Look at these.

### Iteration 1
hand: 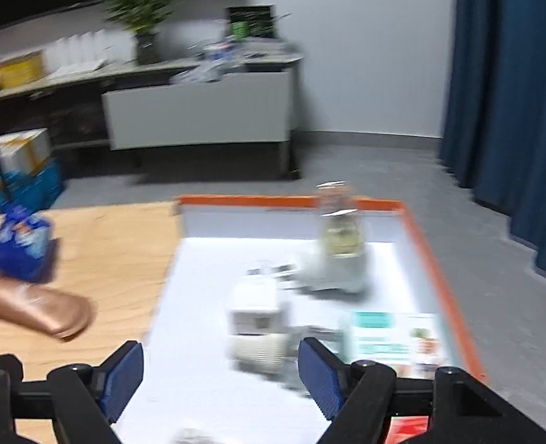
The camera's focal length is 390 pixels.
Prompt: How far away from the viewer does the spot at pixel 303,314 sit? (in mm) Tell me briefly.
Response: It's roughly 312mm from the lens.

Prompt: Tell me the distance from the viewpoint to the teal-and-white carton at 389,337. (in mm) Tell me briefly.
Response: Looks like 250mm.

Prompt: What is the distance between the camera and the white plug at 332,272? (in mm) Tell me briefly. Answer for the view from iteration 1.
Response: It's about 307mm away.

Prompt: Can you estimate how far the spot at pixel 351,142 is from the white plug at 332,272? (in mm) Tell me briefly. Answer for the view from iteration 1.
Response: Around 1603mm.


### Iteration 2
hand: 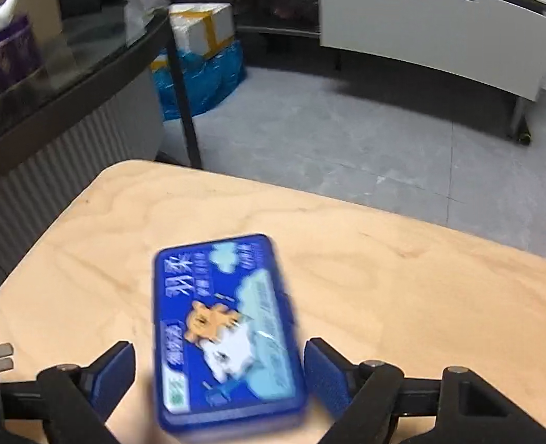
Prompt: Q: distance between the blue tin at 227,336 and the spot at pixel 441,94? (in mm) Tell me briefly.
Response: Around 1293mm.

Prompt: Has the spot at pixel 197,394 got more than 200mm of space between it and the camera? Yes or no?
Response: no

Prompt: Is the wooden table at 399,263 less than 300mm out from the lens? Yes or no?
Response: yes

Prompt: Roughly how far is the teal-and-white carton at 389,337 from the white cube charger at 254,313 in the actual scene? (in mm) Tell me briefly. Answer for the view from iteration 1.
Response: 100mm


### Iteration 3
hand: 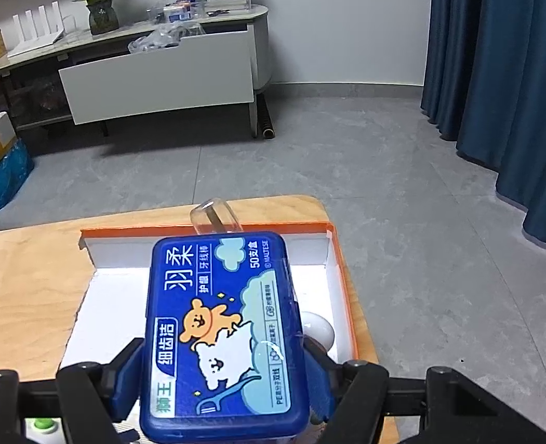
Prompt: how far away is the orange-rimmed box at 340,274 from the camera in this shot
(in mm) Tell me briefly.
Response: 290mm from the camera.

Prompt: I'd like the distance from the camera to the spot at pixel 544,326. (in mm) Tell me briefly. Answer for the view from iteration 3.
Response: Maybe 731mm.

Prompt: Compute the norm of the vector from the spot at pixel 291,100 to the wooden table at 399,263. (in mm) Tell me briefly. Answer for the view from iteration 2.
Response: It's about 990mm.

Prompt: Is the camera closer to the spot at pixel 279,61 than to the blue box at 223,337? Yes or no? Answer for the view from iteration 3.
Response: no

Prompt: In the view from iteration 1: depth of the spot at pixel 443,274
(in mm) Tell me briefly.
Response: Around 998mm.

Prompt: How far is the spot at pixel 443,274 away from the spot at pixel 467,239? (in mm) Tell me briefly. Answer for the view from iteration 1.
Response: Looks like 242mm.

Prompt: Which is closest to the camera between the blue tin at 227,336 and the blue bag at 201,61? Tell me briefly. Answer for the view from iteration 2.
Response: The blue tin, I think.

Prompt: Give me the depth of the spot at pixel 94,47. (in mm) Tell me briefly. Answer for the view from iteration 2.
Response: I'd estimate 350mm.

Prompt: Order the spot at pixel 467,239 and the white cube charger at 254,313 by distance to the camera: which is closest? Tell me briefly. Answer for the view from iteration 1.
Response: Going with the white cube charger at 254,313.

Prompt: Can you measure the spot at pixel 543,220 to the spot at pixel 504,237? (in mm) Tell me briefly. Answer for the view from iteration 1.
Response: About 169mm apart.

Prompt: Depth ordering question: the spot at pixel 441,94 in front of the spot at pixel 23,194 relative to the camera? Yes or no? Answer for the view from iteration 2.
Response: no

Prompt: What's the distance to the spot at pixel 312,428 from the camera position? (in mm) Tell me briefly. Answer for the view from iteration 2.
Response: About 147mm.

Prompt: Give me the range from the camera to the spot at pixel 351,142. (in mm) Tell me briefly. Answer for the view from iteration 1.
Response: It's about 1817mm away.

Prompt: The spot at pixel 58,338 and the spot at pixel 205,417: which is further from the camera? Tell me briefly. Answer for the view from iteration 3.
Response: Farther: the spot at pixel 58,338

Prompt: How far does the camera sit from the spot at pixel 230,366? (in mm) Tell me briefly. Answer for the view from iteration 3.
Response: The depth is 116mm.

